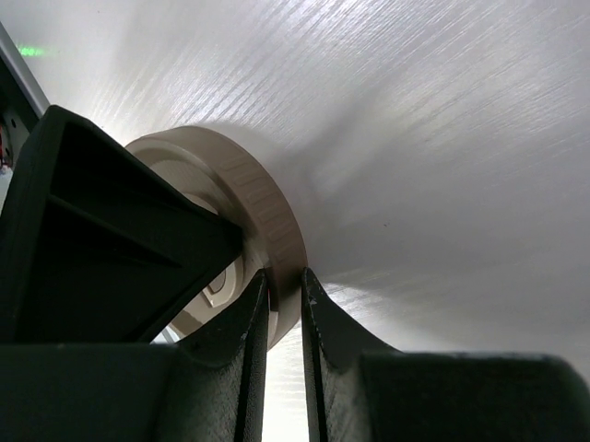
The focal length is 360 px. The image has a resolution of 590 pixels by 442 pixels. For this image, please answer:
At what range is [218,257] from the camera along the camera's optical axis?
133 mm

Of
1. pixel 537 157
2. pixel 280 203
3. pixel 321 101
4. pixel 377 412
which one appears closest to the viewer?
pixel 377 412

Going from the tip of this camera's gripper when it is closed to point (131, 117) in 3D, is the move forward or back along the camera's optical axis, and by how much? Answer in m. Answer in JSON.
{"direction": "forward", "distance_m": 0.034}

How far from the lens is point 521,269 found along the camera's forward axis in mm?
100

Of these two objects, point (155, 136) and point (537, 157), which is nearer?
point (537, 157)

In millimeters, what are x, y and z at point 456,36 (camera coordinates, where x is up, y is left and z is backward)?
(47, -40, -89)

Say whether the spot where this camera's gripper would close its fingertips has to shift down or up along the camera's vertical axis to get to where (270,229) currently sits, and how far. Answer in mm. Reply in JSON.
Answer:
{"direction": "up", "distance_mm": 18}

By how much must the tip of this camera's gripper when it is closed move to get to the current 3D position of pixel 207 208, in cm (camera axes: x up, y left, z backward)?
(2.7, 3.2, -0.1)

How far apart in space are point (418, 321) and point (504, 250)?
41 mm

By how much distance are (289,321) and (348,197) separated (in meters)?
0.066

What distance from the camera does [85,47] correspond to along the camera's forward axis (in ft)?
0.601

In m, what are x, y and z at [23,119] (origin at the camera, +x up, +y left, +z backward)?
(0.072, 0.186, -0.244)

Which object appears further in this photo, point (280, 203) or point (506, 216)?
point (280, 203)

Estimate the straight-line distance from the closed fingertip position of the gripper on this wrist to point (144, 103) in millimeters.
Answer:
106

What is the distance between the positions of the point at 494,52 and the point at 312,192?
0.070 meters

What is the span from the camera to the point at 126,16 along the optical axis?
156 mm

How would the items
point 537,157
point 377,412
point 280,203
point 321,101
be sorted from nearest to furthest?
point 377,412
point 537,157
point 321,101
point 280,203

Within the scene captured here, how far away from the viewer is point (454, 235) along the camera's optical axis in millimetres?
108

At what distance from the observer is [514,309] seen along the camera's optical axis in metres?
0.106

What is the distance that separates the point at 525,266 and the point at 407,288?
0.121 ft

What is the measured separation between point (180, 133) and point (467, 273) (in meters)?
0.119

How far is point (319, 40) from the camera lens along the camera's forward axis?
11.0 cm

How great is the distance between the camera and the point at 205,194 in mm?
148

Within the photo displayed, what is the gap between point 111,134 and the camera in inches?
7.88

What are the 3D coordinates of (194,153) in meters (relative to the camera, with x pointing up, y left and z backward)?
(0.027, 0.039, -0.138)

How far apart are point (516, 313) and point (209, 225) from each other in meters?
0.106

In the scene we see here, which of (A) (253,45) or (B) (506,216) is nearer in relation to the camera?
(B) (506,216)
